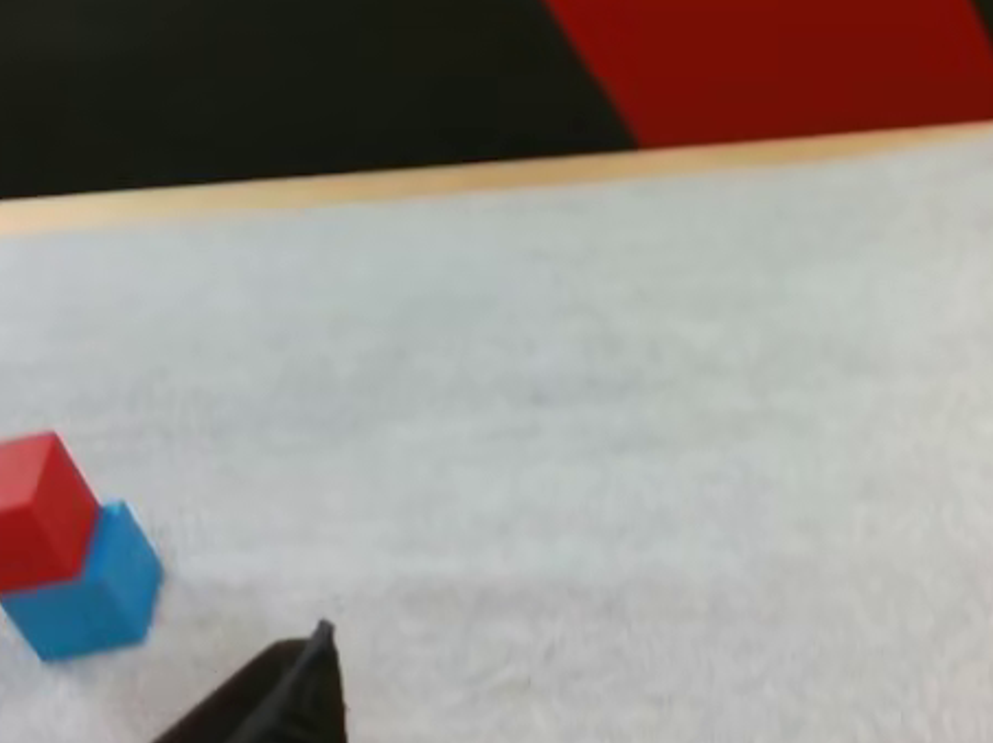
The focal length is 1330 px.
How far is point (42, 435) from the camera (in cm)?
48.5
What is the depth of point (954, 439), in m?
0.531
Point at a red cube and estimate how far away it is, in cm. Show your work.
Location: (16, 507)
Opposite edges: (1, 443), (28, 585)
Size in the image = sqrt((28 - 1)**2 + (585 - 443)**2) = 145 px
Actual size ~ 5.2 cm
Depth = focal length * actual size / size in the image = 1330 * 5.2 / 145 = 47.7 cm
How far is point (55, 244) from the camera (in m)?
0.773
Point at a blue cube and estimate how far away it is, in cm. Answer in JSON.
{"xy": [99, 608], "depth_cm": 48.9}
